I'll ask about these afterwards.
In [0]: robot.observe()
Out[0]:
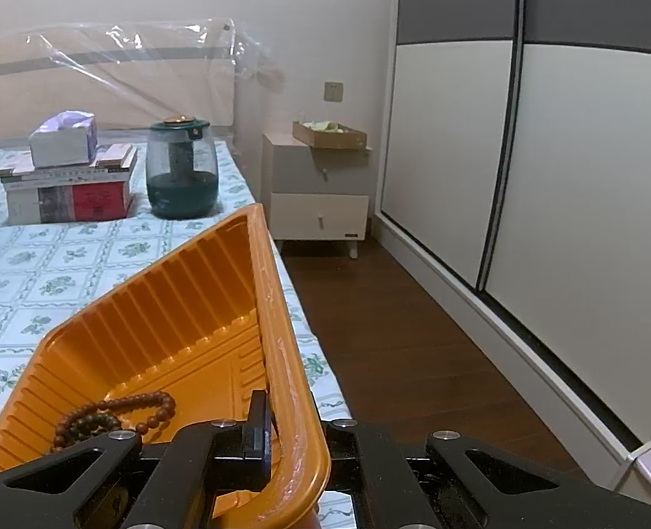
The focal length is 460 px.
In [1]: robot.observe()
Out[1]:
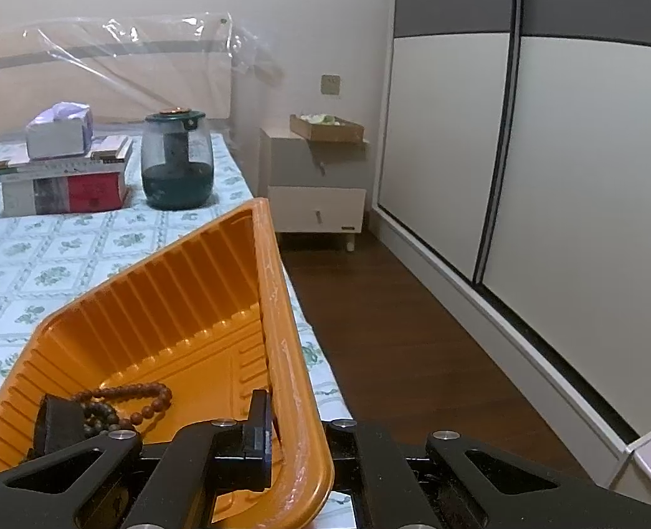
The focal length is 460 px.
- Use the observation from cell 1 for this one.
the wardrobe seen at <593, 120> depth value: 98.0 centimetres
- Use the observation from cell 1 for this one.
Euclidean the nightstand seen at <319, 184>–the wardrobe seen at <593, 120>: 112.5 centimetres
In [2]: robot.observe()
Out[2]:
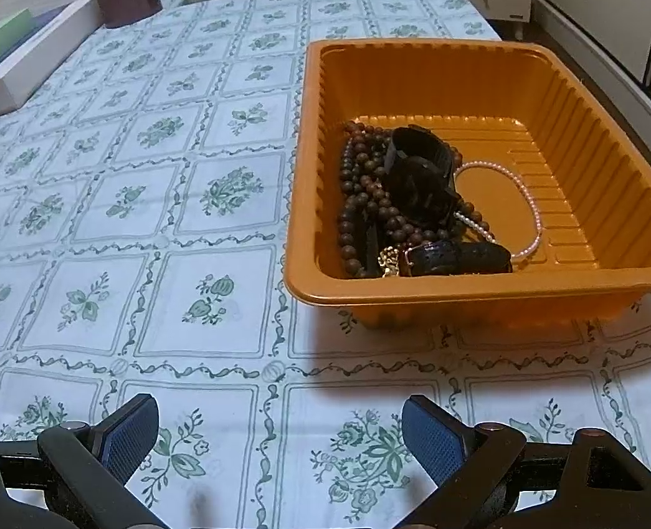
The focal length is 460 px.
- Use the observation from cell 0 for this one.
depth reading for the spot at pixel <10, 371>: 34.2 centimetres
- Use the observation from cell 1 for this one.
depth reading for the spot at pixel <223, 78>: 182.6 centimetres
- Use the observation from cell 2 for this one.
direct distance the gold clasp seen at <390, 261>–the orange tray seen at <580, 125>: 19.0 centimetres
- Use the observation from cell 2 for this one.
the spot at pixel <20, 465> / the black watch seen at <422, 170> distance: 24.2 centimetres
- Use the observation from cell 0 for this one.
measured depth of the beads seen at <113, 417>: 25.3 centimetres
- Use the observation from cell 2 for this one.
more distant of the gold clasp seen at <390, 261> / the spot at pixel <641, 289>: the gold clasp seen at <390, 261>
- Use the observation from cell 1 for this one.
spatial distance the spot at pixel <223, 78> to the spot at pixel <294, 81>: 33.6 centimetres
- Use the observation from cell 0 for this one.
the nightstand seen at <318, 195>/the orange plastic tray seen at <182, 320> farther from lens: the nightstand
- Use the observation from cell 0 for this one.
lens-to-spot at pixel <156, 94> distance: 176.6 centimetres
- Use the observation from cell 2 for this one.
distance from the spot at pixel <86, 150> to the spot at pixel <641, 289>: 47.1 centimetres
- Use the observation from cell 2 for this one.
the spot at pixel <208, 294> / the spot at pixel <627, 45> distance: 165.2 centimetres
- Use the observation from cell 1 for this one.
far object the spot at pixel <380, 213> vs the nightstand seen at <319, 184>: the spot at pixel <380, 213>
